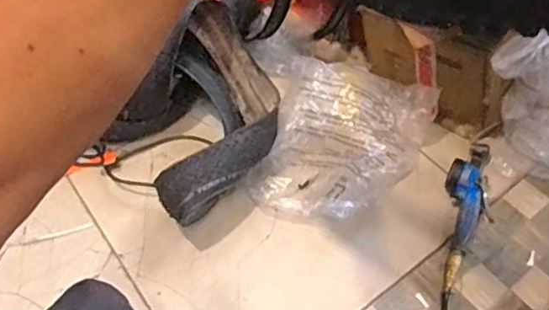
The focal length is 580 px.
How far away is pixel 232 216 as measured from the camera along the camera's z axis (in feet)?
3.735

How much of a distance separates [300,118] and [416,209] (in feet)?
0.947

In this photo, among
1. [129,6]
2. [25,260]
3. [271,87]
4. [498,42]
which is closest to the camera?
[129,6]

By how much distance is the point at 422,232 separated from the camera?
41.88 inches

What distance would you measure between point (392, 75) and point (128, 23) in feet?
3.289

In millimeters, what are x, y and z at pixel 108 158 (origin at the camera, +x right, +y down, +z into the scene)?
(-337, 7, 1227)

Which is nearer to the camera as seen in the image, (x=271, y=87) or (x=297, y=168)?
(x=297, y=168)

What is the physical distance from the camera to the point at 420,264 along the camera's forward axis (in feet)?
3.354

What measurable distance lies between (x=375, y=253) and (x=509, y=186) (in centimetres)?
31.0

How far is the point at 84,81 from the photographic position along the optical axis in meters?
0.276

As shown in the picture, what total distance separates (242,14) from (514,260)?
80.5cm

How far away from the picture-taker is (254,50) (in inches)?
55.19

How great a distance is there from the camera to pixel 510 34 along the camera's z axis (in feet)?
3.235

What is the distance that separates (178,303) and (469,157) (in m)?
0.625

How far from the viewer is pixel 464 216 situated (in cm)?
103.8

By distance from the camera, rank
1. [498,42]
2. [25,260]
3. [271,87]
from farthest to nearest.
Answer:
[271,87] > [25,260] > [498,42]

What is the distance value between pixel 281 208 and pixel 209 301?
0.678ft

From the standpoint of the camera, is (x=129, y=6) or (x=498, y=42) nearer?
(x=129, y=6)

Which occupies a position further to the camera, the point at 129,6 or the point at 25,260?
the point at 25,260

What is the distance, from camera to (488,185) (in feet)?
3.594

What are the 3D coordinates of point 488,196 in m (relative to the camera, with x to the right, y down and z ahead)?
(0.421, 0.082, 1.102)

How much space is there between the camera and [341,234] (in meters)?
1.064

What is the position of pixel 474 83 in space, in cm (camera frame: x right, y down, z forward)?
(38.6, -13.7, 107.8)
